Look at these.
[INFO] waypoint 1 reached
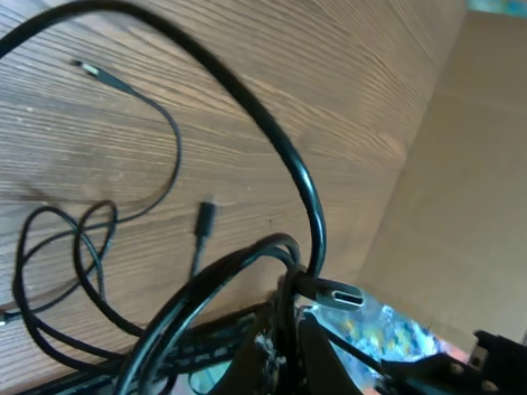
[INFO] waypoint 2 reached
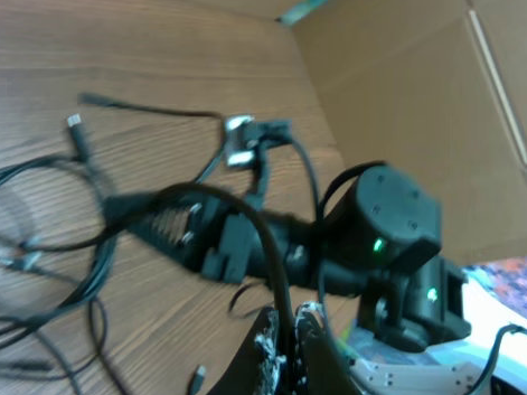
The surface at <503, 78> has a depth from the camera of 0.786 m.
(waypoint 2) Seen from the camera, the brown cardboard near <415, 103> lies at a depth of 0.915 m.
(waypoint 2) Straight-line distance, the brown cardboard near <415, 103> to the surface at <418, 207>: 0.788 m.
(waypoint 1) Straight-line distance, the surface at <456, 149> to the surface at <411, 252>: 0.301 m.
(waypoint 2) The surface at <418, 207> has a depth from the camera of 0.230 m.
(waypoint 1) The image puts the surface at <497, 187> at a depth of 0.849 m.
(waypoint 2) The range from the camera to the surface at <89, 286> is 0.482 m.
